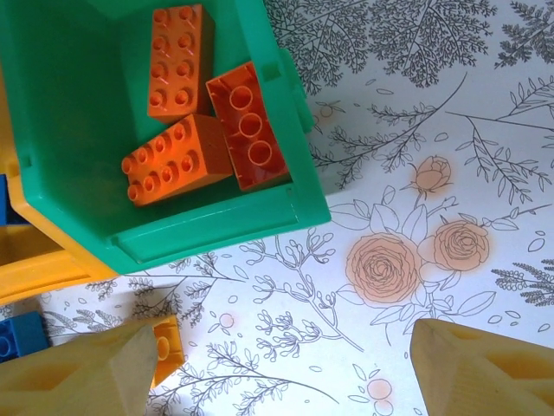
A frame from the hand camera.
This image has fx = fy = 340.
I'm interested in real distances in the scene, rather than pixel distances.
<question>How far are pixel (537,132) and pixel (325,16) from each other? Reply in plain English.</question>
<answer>Straight-line distance, pixel (537,132) to pixel (325,16): 0.129 m.</answer>
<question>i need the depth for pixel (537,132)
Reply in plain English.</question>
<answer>Seen from the camera, pixel (537,132) lies at a depth of 0.167 m.</answer>
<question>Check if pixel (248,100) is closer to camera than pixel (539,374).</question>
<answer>Nope.</answer>
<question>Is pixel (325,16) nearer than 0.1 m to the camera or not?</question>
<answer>Nope.</answer>
